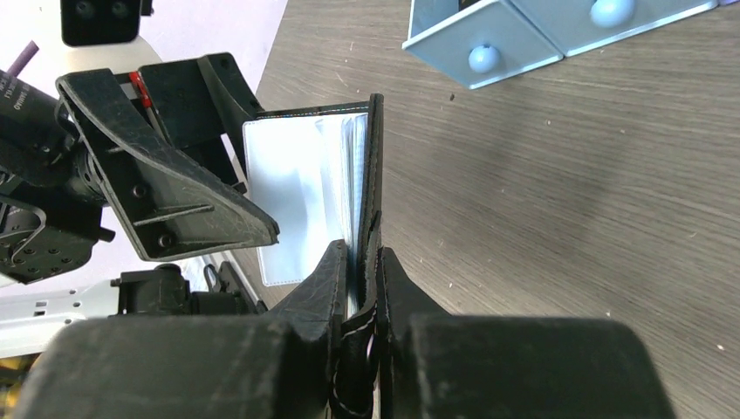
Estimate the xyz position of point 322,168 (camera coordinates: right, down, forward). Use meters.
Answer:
(-0.025, -0.022, 0.191)

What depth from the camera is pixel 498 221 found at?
260 mm

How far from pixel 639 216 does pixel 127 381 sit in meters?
0.23

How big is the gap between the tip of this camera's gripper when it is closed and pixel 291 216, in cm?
6.9

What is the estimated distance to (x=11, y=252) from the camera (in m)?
0.27

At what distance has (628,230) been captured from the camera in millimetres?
201

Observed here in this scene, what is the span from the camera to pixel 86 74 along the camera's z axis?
0.570ft

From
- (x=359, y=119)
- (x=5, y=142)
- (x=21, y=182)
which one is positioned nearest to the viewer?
(x=359, y=119)

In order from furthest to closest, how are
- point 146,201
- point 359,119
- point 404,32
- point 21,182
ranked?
1. point 404,32
2. point 21,182
3. point 146,201
4. point 359,119

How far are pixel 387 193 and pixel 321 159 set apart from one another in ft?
0.54

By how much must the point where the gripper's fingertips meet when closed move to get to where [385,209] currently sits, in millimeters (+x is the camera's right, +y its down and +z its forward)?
(15, -18, 198)

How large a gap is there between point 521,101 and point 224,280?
47.9cm

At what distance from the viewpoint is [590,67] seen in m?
0.23

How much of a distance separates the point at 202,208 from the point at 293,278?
0.06 m

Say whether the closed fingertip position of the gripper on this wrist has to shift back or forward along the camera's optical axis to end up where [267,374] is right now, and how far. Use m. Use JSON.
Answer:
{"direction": "back", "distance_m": 0.113}

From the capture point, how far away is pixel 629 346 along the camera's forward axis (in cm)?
3.3

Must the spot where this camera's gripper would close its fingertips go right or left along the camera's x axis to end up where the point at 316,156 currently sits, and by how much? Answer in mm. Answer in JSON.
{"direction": "left", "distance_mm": 25}

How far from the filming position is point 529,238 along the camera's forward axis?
24.2 centimetres

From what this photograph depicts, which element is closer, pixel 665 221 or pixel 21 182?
pixel 665 221

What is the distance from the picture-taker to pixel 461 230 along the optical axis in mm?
281

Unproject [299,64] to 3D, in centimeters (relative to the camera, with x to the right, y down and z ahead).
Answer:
(-10.3, -20.7, 53.2)

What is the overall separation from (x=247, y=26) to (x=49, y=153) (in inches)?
19.56

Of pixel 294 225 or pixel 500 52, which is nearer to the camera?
pixel 294 225

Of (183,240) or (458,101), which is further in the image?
(458,101)

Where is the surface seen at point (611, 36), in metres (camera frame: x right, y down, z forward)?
(0.142, -0.103, 0.221)

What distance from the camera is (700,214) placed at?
7.11 inches

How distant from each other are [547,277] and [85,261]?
34.5 cm
